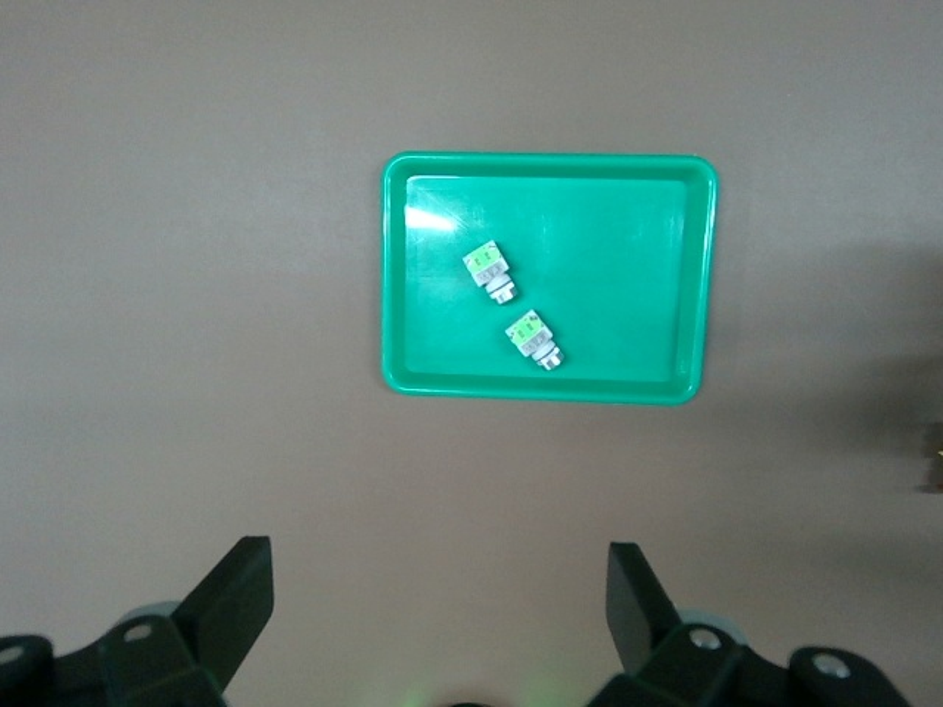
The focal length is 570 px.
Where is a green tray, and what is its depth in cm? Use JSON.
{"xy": [604, 236], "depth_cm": 60.0}
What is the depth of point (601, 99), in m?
0.576
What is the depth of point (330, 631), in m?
0.704
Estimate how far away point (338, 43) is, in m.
0.582
